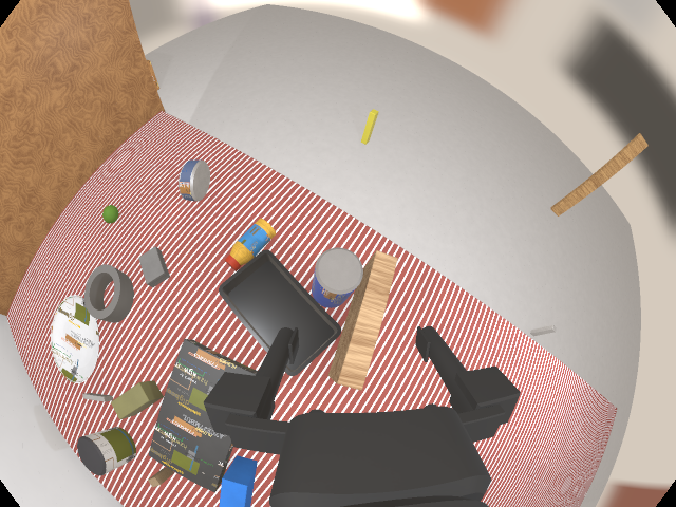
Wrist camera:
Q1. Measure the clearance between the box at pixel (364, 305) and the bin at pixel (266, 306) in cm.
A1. 0.7 cm

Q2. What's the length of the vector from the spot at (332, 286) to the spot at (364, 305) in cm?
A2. 5.2 cm

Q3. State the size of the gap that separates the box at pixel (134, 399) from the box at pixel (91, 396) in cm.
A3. 4.0 cm

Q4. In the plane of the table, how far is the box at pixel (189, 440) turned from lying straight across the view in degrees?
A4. 71 deg

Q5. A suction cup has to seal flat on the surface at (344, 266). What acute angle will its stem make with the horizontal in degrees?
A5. 90 deg

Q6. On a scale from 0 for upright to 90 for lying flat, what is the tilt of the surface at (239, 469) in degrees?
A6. 0 deg

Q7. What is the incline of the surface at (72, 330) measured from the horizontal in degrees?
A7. 0 deg

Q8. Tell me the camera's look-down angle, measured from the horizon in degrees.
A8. 67 deg

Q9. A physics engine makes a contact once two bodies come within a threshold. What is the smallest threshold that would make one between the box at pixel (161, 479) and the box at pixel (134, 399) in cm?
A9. 11.5 cm

